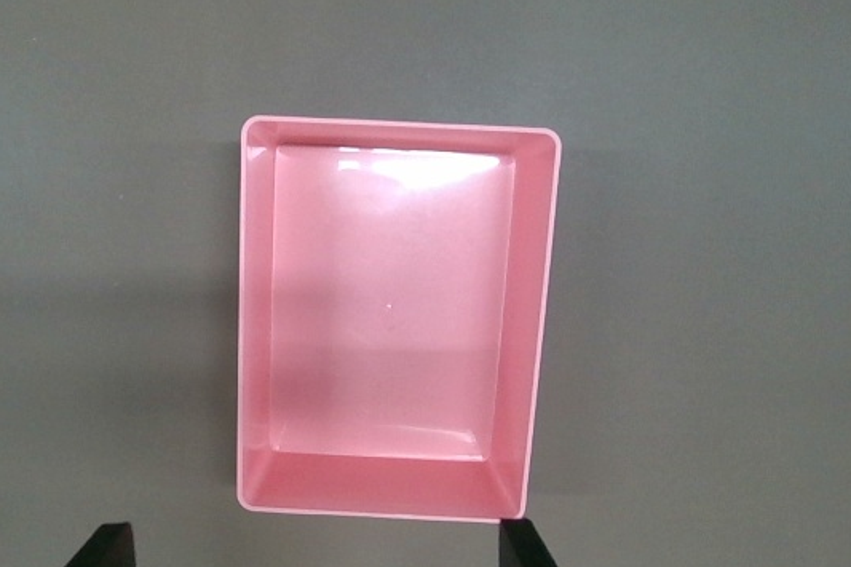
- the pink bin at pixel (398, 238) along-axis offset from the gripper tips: 42.1cm.
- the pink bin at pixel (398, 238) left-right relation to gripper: Right.
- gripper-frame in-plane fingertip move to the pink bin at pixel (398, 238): Right 5.2cm, then up 7.4cm.
